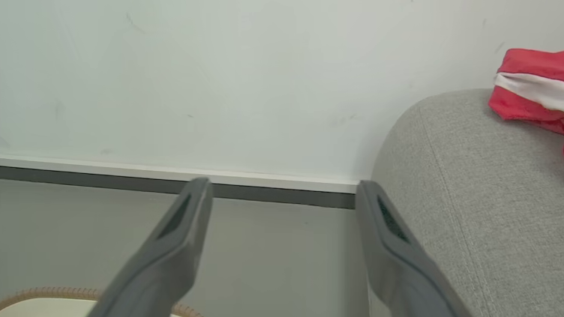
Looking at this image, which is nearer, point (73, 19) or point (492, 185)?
point (492, 185)

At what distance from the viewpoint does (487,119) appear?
0.367m

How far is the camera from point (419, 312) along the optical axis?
0.220 ft

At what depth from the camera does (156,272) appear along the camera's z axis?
2.94 inches

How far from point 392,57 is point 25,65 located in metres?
0.666

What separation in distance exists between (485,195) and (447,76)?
0.350m

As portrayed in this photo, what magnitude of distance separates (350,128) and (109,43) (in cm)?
44.7

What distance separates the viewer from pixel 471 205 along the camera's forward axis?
0.944ft

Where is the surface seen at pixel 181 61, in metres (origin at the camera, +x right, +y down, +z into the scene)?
(-0.175, -0.167, 0.634)

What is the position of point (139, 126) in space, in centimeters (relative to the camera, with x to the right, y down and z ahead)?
(-28.3, -6.4, 72.5)

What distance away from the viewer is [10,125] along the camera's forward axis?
2.531ft

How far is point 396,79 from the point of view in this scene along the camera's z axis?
0.597 metres

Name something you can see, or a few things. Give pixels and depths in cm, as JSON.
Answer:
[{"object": "seat", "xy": [559, 273], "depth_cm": 21.7}]

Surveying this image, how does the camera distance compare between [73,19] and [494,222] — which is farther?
[73,19]

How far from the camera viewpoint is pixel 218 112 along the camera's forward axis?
681 mm

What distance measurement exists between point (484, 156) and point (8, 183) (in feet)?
3.207

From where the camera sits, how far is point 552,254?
0.228m

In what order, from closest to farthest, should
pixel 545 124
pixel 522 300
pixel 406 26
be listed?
pixel 522 300
pixel 545 124
pixel 406 26
